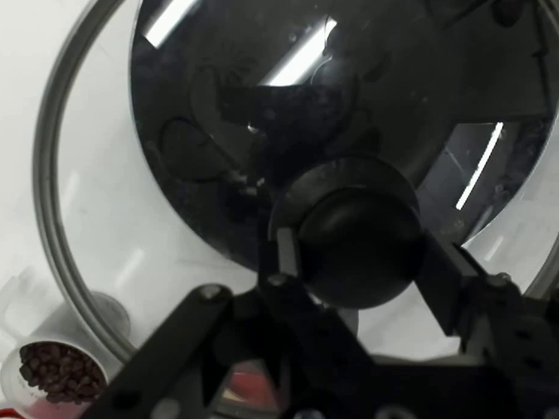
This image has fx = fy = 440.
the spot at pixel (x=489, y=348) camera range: 9.9 cm
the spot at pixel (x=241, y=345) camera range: 11.6 cm
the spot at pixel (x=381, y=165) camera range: 17.5 cm
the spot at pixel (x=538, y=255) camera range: 40.6 cm
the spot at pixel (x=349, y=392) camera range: 8.0 cm
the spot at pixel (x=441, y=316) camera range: 14.5 cm
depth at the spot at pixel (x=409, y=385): 8.8 cm
